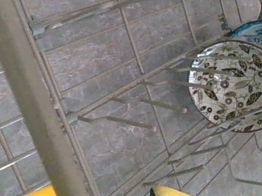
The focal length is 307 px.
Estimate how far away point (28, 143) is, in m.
0.29
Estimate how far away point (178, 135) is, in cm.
42.9
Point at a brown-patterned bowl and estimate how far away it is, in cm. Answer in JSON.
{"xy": [237, 85], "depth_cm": 40.8}
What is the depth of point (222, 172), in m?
0.49
